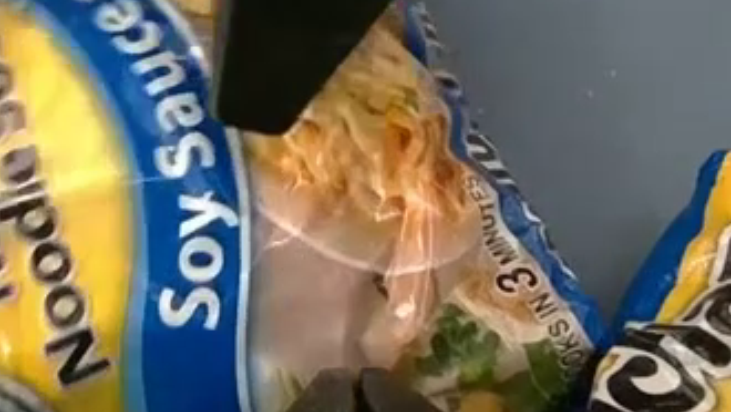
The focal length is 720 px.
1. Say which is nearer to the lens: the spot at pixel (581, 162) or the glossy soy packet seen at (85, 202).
Of the spot at pixel (581, 162) and the glossy soy packet seen at (85, 202), nearest the camera position is the glossy soy packet seen at (85, 202).
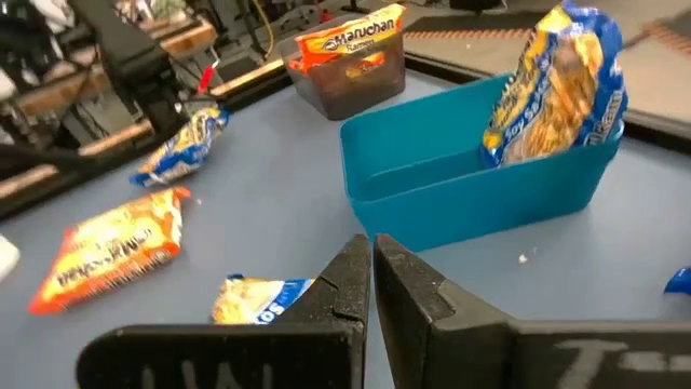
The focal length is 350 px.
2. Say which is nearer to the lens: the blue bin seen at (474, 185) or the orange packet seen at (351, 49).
Of the blue bin seen at (474, 185) and the orange packet seen at (351, 49), nearest the camera position is the blue bin.
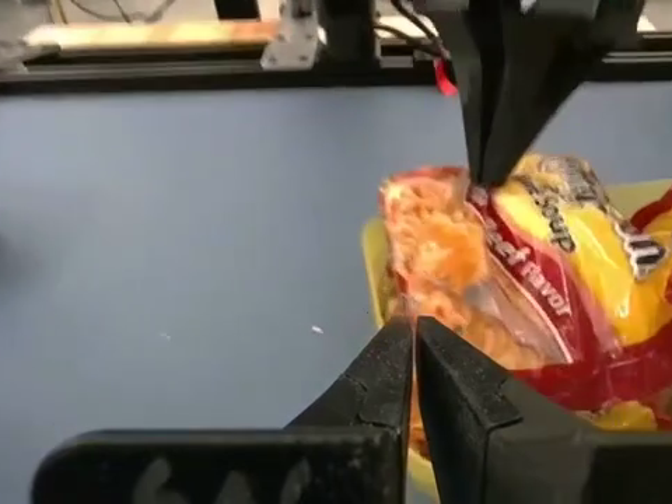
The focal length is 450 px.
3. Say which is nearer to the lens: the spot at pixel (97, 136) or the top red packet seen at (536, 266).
Of the spot at pixel (97, 136) and the top red packet seen at (536, 266), nearest the camera position is the top red packet seen at (536, 266).
